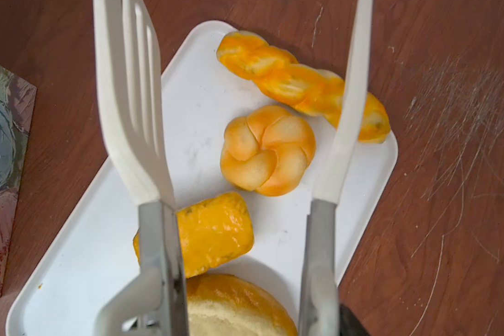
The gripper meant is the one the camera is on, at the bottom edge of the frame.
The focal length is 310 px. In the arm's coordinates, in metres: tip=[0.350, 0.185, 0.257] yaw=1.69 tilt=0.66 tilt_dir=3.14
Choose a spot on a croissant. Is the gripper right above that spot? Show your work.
Croissant: at (310, 89)
Where the gripper would land: (229, 253)
Gap right in the picture ≈ 0.079 m
Gap up in the picture ≈ 0.150 m
Picture right, in the arm's axes = (cos(yaw), sin(yaw)) = (cos(1.69), sin(1.69)) = (-0.119, 0.993)
Picture up, in the arm's axes = (-sin(yaw), cos(yaw)) = (-0.993, -0.119)
Move = gap right * picture right + gap up * picture up = 0.079 * (-0.119, 0.993) + 0.150 * (-0.993, -0.119) = (-0.158, 0.061) m
New position = tip + move = (0.350, 0.185) + (-0.158, 0.061) = (0.192, 0.246) m
Length of the move = sqrt((-0.158)^2 + 0.061^2) = 0.169 m
Lined up (within 0.02 m)? 0.169 >= 0.02, so no
